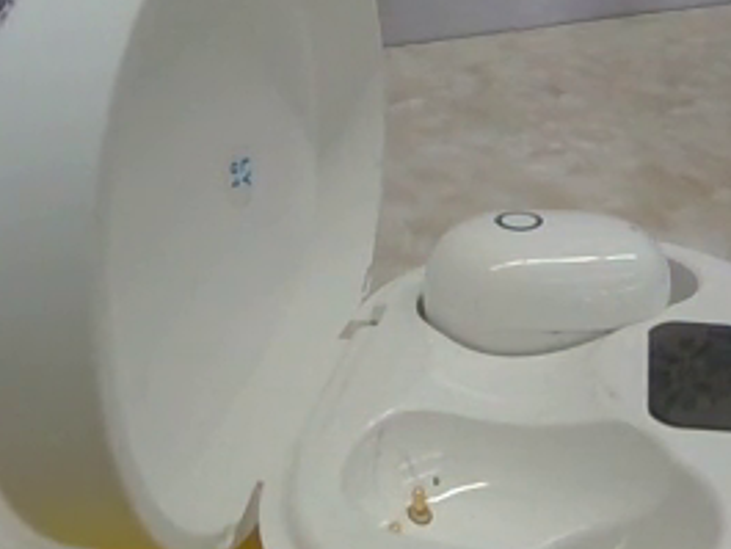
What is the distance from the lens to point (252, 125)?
0.296ft

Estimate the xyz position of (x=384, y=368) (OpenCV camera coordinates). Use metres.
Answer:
(0.002, 0.007, 0.085)

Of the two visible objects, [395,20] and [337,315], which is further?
[395,20]

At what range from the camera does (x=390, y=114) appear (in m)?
0.560

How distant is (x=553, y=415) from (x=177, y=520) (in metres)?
0.027

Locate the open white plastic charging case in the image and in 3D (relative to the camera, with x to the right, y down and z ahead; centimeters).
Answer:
(547, 500), at (1.2, 1.5, 7.3)

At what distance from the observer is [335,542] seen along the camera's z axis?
0.067 metres

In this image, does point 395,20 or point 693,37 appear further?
point 693,37

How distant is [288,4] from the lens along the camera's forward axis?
3.62 inches

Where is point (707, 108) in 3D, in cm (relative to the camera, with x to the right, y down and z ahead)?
(19.5, -9.4, 59.5)

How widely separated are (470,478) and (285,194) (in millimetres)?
33

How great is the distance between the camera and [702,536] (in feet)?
0.214

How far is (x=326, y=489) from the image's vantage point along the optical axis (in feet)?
0.236

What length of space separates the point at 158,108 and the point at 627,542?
0.041 metres

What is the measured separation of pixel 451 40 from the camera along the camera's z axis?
655 millimetres

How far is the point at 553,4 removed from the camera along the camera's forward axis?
26.80 inches

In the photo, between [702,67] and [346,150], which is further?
[702,67]
